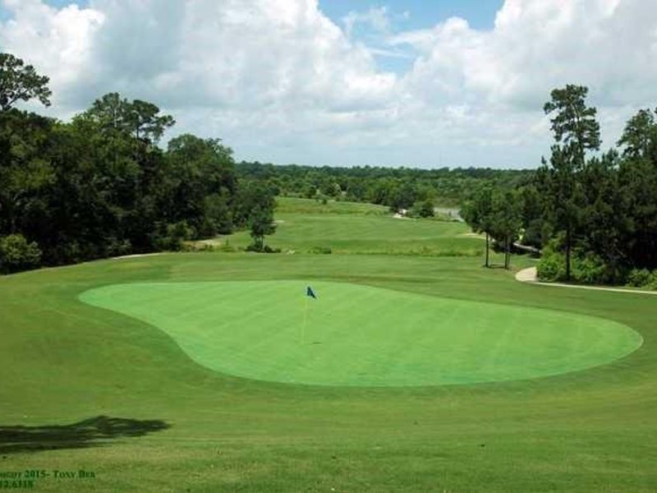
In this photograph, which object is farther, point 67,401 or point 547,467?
point 67,401

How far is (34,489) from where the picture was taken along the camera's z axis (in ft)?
26.3

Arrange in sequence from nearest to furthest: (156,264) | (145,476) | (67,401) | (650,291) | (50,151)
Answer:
1. (145,476)
2. (67,401)
3. (650,291)
4. (156,264)
5. (50,151)

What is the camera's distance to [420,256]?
7566 centimetres

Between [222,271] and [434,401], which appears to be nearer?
[434,401]

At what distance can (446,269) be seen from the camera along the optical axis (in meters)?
57.0

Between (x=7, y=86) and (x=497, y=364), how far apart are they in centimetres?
5931

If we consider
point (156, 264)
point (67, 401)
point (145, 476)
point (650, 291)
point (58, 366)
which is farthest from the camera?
point (156, 264)

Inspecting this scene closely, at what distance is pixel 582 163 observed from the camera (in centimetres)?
4927

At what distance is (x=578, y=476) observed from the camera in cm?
970

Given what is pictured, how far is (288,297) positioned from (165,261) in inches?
1030

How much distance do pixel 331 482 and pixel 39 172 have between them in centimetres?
6178

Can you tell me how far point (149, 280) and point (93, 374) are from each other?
24.2m

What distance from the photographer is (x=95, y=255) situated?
243ft

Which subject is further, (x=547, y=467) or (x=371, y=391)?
(x=371, y=391)

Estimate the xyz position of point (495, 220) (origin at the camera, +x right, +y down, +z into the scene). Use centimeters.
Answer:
(1343, -208, 5909)

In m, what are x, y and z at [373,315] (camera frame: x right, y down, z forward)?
(1.82, 2.83, 29.96)

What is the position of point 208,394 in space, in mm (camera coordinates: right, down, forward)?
(-3129, 3856, 19149)

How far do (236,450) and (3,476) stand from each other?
132 inches

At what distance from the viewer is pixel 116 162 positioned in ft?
254

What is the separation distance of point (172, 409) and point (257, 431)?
3892 millimetres

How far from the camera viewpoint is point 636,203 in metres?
44.7

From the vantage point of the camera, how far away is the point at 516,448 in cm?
1148
